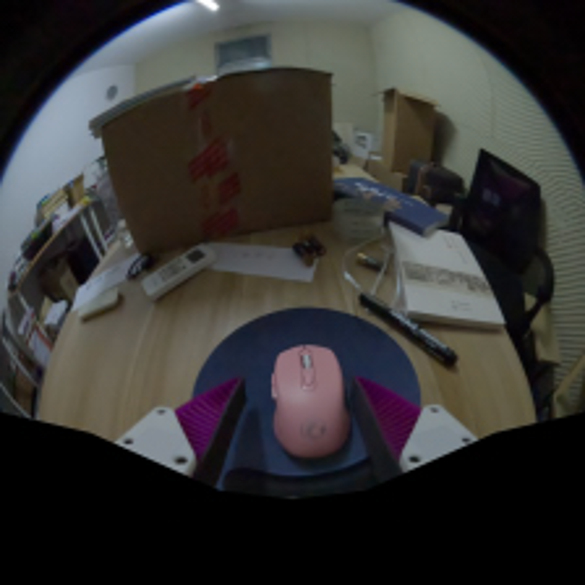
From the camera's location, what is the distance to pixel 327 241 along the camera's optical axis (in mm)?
397

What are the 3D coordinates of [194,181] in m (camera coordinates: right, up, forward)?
(-0.168, 0.189, 0.332)

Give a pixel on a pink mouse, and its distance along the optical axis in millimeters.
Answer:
(306, 403), 163 millimeters

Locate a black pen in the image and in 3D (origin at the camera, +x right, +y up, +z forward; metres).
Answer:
(403, 325), at (0.129, -0.039, 0.243)

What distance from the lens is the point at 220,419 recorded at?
0.327ft

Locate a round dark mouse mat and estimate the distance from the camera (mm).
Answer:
[241, 359], 233 mm

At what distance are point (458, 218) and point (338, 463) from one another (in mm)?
1244

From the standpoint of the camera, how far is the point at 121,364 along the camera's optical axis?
22.9 centimetres

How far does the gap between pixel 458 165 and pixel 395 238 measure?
1772 millimetres

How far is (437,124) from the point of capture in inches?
52.01

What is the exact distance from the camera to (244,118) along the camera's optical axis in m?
0.276

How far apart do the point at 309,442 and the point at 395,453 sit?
0.312 ft

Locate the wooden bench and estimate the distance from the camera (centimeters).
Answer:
[184, 340], 25.8 centimeters

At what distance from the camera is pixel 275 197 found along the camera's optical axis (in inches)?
15.32

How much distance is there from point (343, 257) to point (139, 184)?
1.260 feet

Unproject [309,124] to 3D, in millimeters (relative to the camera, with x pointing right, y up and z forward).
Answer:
(27, 278, 303)

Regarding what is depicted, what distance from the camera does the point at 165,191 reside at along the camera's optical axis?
33.0 centimetres

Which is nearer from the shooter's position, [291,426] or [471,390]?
[291,426]

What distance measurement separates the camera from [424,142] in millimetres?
1403

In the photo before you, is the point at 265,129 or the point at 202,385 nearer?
the point at 202,385

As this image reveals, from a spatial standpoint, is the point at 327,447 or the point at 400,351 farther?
the point at 400,351

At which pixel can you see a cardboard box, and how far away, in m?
(223,152), 0.310 m
